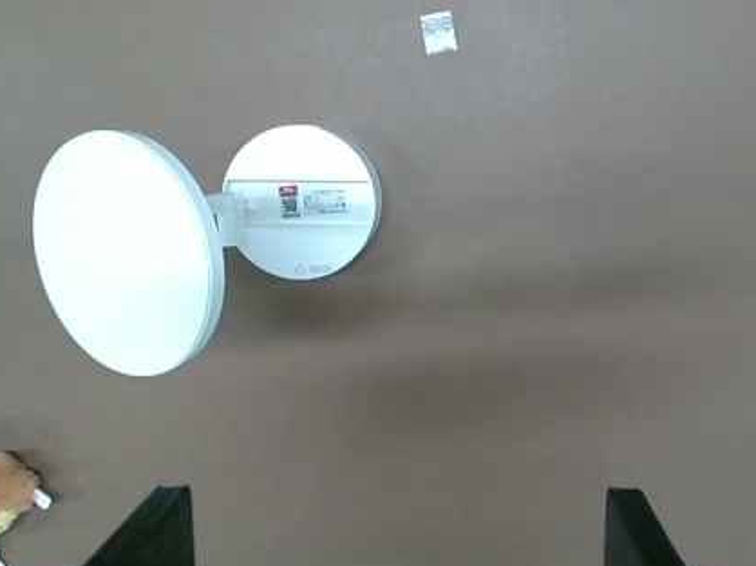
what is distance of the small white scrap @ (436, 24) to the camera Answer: 535 mm
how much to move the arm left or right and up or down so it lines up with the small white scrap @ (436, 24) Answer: Right by 3 mm and up by 193 mm
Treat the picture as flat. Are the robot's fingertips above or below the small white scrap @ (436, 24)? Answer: Below
